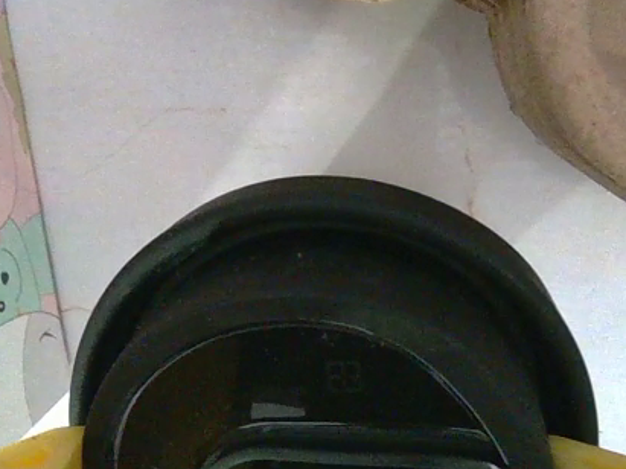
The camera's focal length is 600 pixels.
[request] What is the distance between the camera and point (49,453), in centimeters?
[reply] 8.2 centimeters
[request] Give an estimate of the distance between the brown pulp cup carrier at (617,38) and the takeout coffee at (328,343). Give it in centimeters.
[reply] 10.8 centimeters
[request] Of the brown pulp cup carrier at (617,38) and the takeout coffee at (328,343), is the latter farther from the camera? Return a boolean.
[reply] false
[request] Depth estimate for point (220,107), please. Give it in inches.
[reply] 7.7 inches
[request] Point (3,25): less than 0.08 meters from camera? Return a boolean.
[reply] false
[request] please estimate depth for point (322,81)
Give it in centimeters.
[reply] 18.9 centimeters
